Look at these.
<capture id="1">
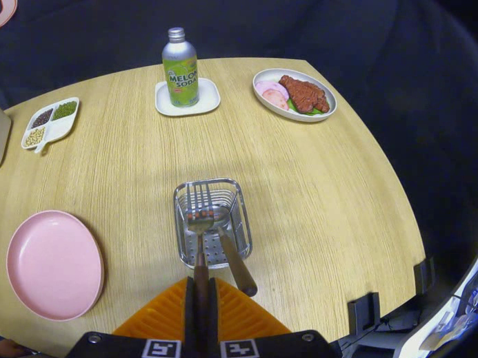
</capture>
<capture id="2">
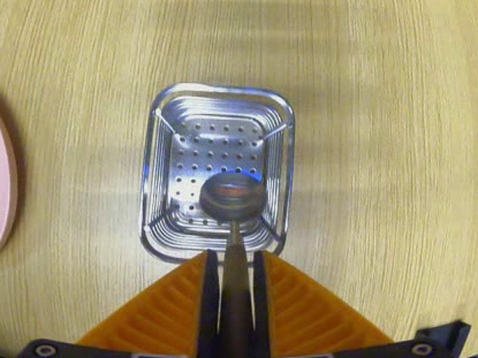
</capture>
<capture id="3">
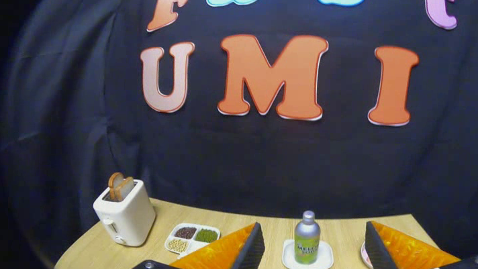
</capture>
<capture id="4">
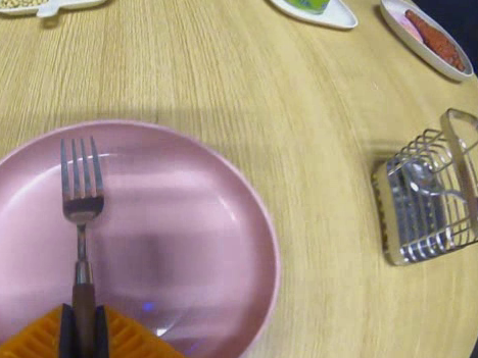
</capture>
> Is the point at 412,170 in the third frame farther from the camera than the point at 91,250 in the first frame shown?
yes
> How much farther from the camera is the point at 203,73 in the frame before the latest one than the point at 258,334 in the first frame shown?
0.70 m
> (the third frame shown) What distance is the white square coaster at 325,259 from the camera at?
0.45 m
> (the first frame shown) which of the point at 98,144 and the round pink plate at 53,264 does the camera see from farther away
the point at 98,144
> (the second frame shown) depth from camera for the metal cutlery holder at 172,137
0.28 m
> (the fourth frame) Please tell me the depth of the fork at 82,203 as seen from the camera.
0.18 m
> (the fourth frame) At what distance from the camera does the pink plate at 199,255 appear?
0.21 m
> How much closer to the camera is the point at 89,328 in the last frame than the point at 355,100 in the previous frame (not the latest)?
0.51 m
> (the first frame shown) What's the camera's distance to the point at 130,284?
0.25 m
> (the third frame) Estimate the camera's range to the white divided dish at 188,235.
0.60 m
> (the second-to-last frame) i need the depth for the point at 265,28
0.65 m
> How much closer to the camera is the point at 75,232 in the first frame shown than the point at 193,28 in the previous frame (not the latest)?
0.47 m
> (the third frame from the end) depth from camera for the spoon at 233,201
0.27 m
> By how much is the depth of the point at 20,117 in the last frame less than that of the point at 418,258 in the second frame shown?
0.07 m
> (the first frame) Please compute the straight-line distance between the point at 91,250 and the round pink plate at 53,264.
0.08 m
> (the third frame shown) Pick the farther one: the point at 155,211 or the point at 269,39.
the point at 155,211
